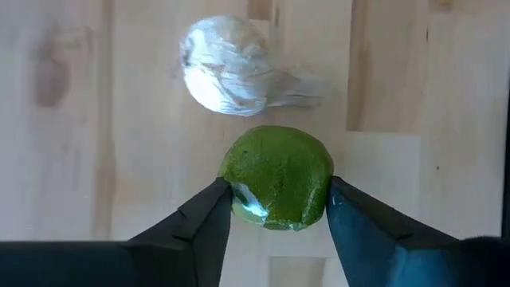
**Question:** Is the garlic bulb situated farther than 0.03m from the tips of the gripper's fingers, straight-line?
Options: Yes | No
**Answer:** Yes

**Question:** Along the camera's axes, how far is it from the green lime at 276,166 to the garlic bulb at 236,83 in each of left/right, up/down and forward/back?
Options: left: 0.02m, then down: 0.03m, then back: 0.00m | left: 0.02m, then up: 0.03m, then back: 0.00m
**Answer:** left: 0.02m, then up: 0.03m, then back: 0.00m

